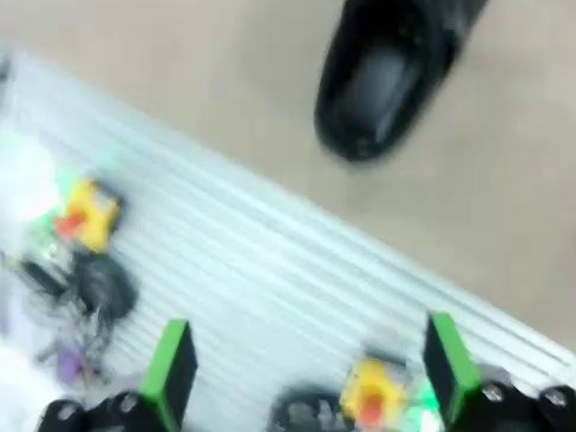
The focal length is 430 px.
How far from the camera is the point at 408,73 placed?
0.804ft

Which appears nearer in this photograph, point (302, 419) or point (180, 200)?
point (180, 200)

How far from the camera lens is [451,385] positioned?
10.4 centimetres

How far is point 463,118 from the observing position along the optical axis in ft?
1.036

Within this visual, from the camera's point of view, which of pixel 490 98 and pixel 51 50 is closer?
pixel 490 98

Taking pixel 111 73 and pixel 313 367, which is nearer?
pixel 111 73

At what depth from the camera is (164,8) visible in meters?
0.355

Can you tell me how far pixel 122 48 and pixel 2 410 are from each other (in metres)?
0.959

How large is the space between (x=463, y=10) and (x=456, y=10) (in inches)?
0.41

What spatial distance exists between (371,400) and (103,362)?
1.831ft

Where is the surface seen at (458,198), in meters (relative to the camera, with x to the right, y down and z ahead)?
(0.143, -0.014, 0.341)

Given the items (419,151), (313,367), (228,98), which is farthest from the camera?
(313,367)

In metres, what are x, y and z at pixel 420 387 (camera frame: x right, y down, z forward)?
(0.191, 0.251, 0.571)

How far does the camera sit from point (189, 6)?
0.348m

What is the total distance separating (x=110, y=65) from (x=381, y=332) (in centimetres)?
47.3

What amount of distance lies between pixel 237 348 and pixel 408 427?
293 mm

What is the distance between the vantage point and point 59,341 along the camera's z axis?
876 mm

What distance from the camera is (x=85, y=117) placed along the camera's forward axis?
1.946 feet

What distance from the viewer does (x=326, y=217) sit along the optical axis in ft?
1.740

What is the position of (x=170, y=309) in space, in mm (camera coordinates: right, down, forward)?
(-192, 153, 672)

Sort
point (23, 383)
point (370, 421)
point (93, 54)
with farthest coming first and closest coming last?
point (23, 383), point (370, 421), point (93, 54)

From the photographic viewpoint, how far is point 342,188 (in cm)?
37.0

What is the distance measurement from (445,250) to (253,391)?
0.463 metres
